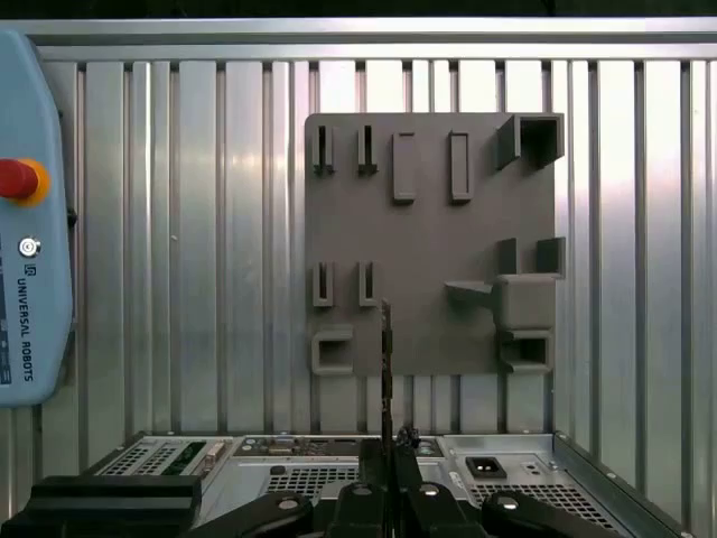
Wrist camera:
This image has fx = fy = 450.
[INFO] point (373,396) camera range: 0.37 metres
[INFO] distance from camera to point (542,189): 0.37 metres
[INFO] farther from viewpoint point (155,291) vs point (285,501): point (155,291)
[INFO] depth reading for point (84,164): 0.37 metres
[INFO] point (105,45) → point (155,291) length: 0.22 metres
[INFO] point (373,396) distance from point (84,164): 0.31 metres
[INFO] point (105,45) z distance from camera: 0.38 metres
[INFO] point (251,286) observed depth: 0.37 metres
